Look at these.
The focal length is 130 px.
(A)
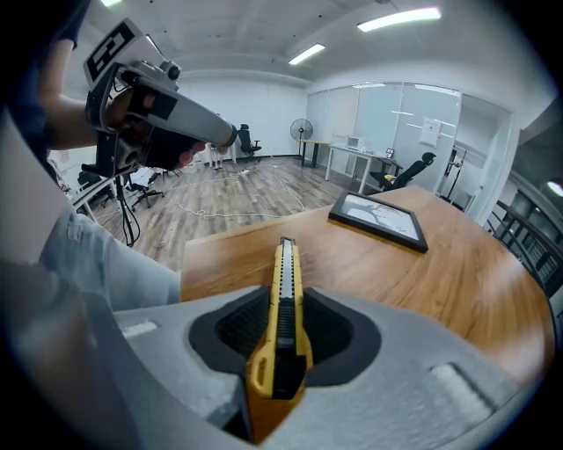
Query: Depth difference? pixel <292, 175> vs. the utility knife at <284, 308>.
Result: 2.9 meters
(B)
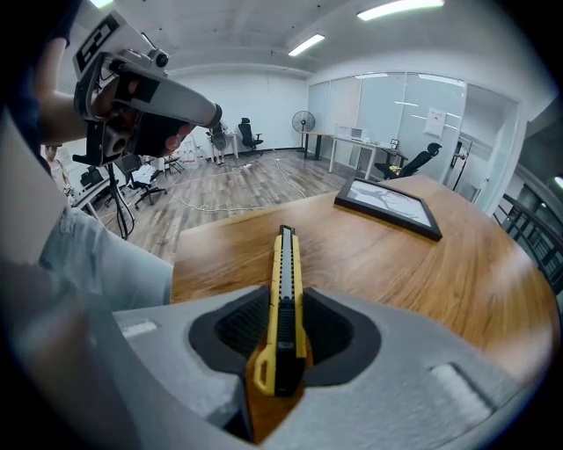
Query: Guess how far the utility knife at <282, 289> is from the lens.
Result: 0.1 meters
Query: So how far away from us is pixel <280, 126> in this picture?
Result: 4.2 meters
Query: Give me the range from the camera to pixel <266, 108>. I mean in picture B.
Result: 3.6 meters
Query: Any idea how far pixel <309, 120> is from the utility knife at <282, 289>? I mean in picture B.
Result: 5.5 meters
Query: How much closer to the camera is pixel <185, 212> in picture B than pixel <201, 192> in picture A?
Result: 0.6 meters
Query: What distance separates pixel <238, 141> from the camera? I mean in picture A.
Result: 4.0 meters
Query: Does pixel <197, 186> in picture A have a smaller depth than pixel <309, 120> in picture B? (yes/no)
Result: yes
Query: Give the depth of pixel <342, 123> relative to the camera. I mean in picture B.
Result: 3.0 meters
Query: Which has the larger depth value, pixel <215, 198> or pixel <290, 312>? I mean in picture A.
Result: pixel <215, 198>
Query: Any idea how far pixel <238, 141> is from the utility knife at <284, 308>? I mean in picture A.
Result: 5.0 meters
